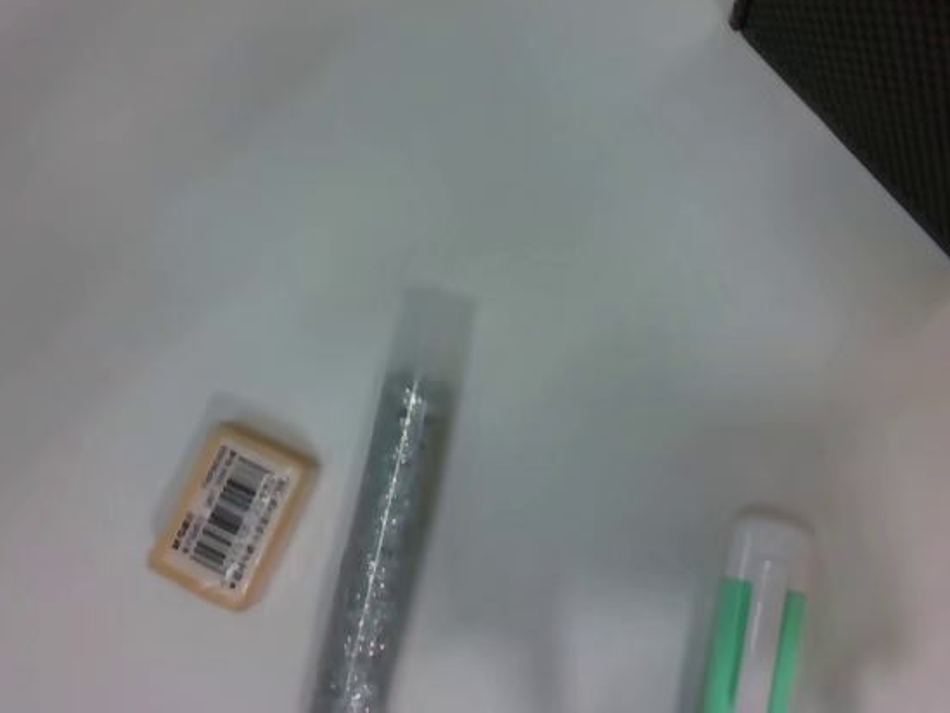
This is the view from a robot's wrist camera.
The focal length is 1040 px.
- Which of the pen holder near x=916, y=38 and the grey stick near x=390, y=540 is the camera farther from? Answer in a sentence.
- Of the pen holder near x=916, y=38 and the grey stick near x=390, y=540, the more distant from the viewpoint is the grey stick.
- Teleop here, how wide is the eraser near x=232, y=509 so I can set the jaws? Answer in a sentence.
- The physical width of the eraser near x=232, y=509 comes out to 2.4 centimetres.
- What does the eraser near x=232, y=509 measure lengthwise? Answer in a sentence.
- The actual length of the eraser near x=232, y=509 is close to 3.4 centimetres.
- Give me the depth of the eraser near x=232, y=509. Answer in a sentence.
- Seen from the camera, the eraser near x=232, y=509 lies at a depth of 21.3 centimetres.
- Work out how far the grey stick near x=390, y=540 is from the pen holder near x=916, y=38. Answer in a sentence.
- Measured point to point, the grey stick near x=390, y=540 and the pen holder near x=916, y=38 are 13.1 centimetres apart.
